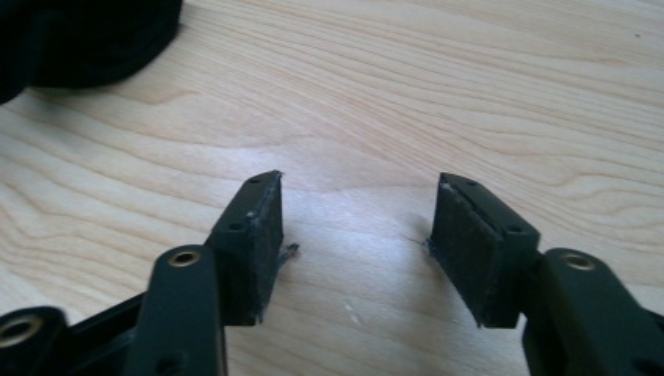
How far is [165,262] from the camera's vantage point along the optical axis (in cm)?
6.5

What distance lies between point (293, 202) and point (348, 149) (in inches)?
1.14

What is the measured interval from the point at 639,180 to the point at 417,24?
0.11 metres

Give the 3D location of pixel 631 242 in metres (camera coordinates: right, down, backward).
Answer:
(0.095, 0.017, -0.107)

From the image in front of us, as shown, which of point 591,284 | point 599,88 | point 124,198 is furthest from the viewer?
point 599,88

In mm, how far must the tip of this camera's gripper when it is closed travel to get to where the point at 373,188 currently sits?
9

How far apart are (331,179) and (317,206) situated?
11mm

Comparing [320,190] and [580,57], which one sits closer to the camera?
[320,190]

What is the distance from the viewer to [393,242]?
0.350ft

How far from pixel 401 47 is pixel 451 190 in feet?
0.31

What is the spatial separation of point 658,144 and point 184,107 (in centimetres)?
18.2

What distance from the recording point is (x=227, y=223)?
0.07 m

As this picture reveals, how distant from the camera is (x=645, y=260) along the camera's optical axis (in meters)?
0.10

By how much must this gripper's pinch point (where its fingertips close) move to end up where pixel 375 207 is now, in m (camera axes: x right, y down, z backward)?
(0.006, 0.000, 0.000)

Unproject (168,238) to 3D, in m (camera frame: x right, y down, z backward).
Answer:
(-0.052, 0.016, -0.107)

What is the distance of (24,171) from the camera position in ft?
0.39

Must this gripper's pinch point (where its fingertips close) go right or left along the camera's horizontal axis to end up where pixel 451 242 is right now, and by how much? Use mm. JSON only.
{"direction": "right", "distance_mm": 20}

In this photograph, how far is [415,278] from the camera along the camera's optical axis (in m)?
0.10

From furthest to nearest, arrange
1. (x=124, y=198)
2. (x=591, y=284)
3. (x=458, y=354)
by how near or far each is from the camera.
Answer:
(x=124, y=198)
(x=458, y=354)
(x=591, y=284)

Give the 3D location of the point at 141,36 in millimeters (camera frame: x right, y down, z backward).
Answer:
(-83, -66, -148)

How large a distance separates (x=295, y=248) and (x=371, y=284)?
0.03m

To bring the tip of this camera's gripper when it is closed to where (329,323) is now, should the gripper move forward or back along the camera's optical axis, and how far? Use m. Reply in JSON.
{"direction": "back", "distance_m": 0.018}

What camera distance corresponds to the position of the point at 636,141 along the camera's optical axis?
5.01 inches

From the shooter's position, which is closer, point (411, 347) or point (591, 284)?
point (591, 284)

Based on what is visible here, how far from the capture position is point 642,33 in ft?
0.53

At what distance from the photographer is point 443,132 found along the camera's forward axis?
5.08 inches
